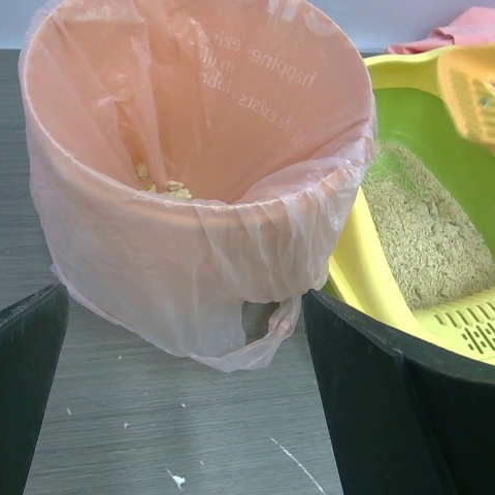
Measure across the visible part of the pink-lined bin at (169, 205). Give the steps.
Actual span ~ 21.1 cm
Edges: (30, 186), (358, 186)
Span in pixels = 358 - 30 = 328 px
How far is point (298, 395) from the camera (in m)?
0.415
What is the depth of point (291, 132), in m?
0.358
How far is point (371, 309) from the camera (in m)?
0.367
